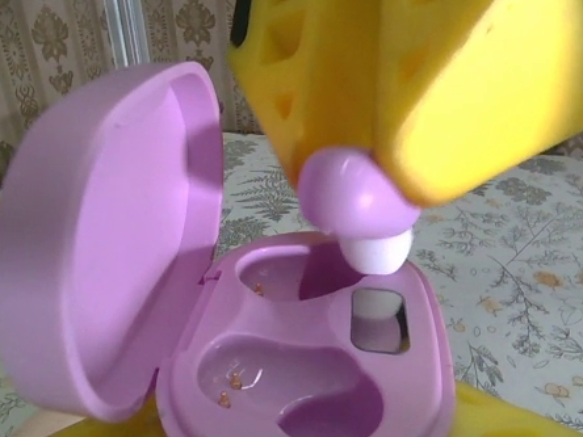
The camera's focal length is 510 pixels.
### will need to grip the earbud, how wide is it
The earbud: about 1.1cm.

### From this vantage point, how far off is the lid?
Close to 6.8cm.

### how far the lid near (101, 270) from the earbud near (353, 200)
Straight line: 3.5cm.

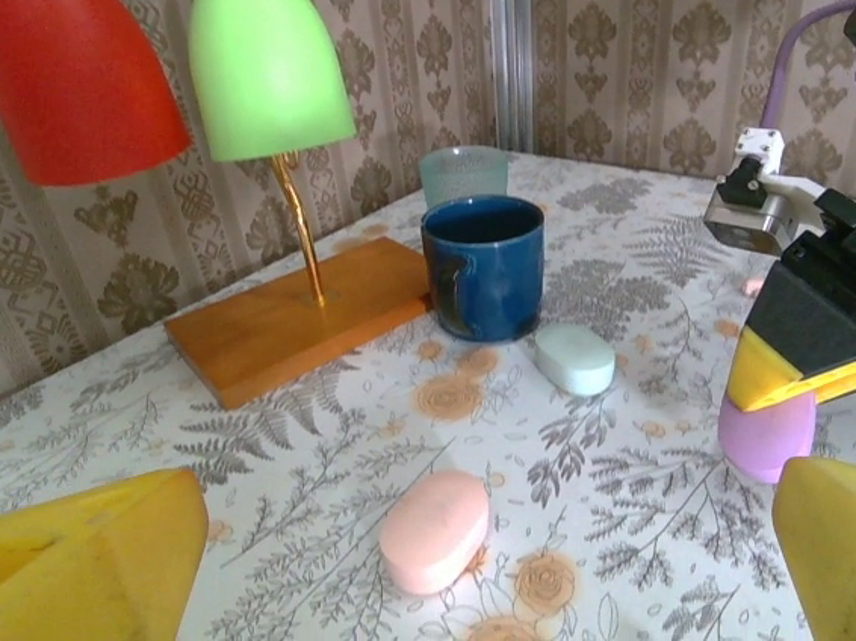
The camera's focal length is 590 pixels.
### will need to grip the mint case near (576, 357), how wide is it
The mint case near (576, 357): about 5.1cm.

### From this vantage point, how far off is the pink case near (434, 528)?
Close to 26.8cm.

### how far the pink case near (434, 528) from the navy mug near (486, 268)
Straight line: 17.9cm.

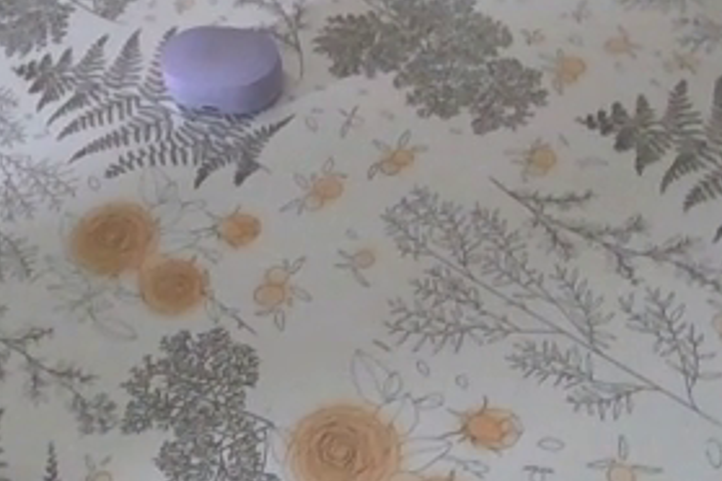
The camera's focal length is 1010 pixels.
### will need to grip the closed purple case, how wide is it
The closed purple case: about 5.9cm.

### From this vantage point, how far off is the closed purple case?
Close to 47.9cm.

